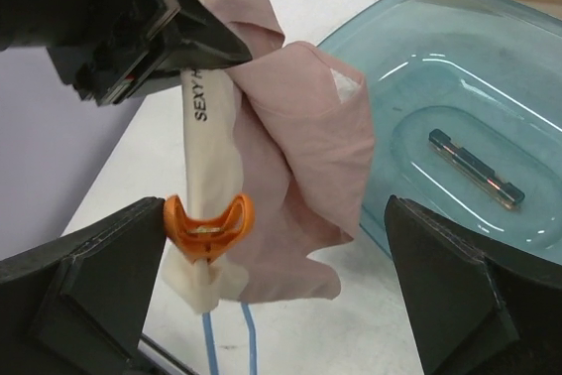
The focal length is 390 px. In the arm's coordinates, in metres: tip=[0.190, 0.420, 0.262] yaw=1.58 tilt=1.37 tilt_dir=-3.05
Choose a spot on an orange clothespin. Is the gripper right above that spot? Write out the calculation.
Orange clothespin: pixel (209, 225)
Where the gripper would land: (380, 295)
Gap right in the picture ≈ -0.028 m
Gap up in the picture ≈ -0.005 m, after correcting for the viewing angle (in raw pixels, the point is above the landing spot)
Picture right, in the arm's axes = (cos(yaw), sin(yaw)) = (cos(1.58), sin(1.58)) = (-0.009, 1.000)
Picture up, in the arm's axes = (-sin(yaw), cos(yaw)) = (-1.000, -0.009)
Move = gap right · picture right + gap up · picture up = -0.028 · (-0.009, 1.000) + (-0.005) · (-1.000, -0.009) = (0.005, -0.028) m
Goal = tip + move = (0.190, 0.420) + (0.005, -0.028) = (0.195, 0.392) m
Distance to move = √(0.005² + (-0.028)²) = 0.028 m
Lined up (within 0.02 m)? 0.028 ≥ 0.02, so no
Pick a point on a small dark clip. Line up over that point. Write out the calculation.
Small dark clip: pixel (477, 169)
Where the gripper would land: (380, 295)
Gap right in the picture ≈ 0.107 m
Gap up in the picture ≈ 0.108 m
Picture right, in the arm's axes = (cos(yaw), sin(yaw)) = (cos(1.58), sin(1.58)) = (-0.009, 1.000)
Picture up, in the arm's axes = (-sin(yaw), cos(yaw)) = (-1.000, -0.009)
Move = gap right · picture right + gap up · picture up = 0.107 · (-0.009, 1.000) + 0.108 · (-1.000, -0.009) = (-0.109, 0.106) m
Goal = tip + move = (0.190, 0.420) + (-0.109, 0.106) = (0.081, 0.526) m
Distance to move = √((-0.109)² + 0.106²) = 0.152 m
Lined up already (within 0.02 m)? 0.152 ≥ 0.02, so no
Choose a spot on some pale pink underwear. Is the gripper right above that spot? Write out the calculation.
Pale pink underwear: pixel (302, 139)
Where the gripper would land: (380, 295)
Gap right in the picture ≈ -0.010 m
Gap up in the picture ≈ 0.072 m
Picture right, in the arm's axes = (cos(yaw), sin(yaw)) = (cos(1.58), sin(1.58)) = (-0.009, 1.000)
Picture up, in the arm's axes = (-sin(yaw), cos(yaw)) = (-1.000, -0.009)
Move = gap right · picture right + gap up · picture up = -0.010 · (-0.009, 1.000) + 0.072 · (-1.000, -0.009) = (-0.072, -0.011) m
Goal = tip + move = (0.190, 0.420) + (-0.072, -0.011) = (0.118, 0.409) m
Distance to move = √((-0.072)² + (-0.011)²) = 0.073 m
Lined up (within 0.02 m)? 0.073 ≥ 0.02, so no
